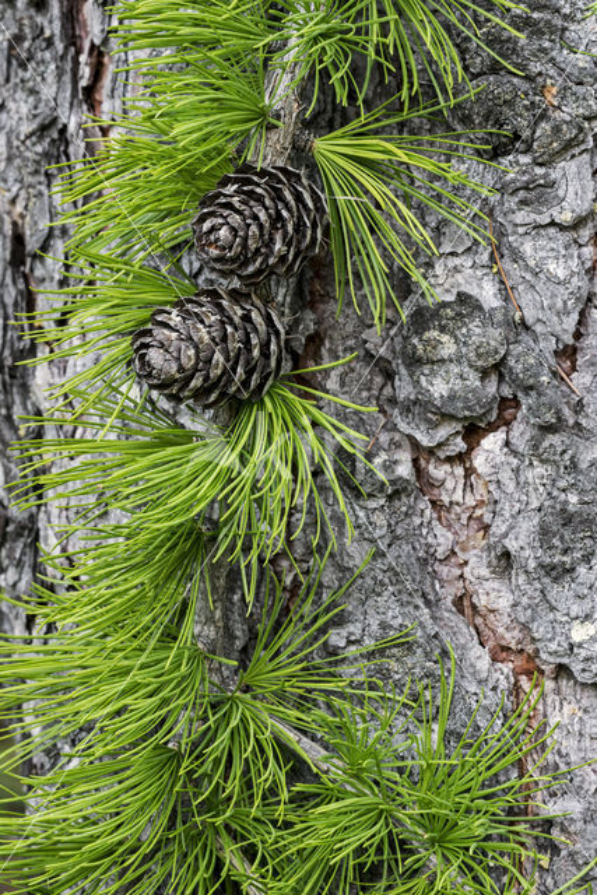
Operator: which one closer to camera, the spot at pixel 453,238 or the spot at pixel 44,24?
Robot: That's the spot at pixel 453,238.
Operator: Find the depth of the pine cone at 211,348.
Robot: It's roughly 11 inches from the lens.
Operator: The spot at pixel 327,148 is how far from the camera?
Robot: Approximately 11 inches.
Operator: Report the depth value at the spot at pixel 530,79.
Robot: Looks like 11 inches.
